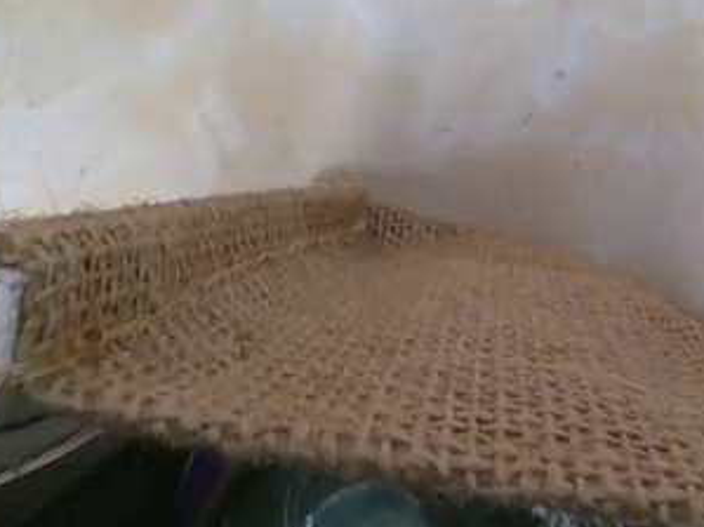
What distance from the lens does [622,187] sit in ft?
0.690

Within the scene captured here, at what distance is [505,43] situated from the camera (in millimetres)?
211

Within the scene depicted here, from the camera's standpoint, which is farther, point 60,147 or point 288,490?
point 60,147

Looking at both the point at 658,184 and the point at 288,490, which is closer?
the point at 288,490

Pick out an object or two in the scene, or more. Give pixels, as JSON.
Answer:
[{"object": "burlap wall", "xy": [481, 354]}]

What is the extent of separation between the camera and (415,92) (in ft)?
0.702

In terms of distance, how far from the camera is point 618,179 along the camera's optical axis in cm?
21.0

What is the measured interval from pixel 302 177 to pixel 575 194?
6.4 centimetres

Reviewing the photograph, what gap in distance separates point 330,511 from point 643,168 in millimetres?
136

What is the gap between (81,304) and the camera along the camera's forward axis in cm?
7.8

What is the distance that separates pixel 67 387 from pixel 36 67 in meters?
0.170

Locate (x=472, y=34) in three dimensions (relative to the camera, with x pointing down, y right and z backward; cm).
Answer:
(-5.3, 2.8, -21.1)

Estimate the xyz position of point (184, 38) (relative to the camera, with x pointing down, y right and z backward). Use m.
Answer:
(-0.052, -0.038, -0.219)

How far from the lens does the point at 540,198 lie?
21.3 centimetres

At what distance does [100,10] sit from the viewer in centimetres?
22.1

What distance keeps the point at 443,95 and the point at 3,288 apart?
15.8 centimetres

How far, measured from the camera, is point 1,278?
6.8cm
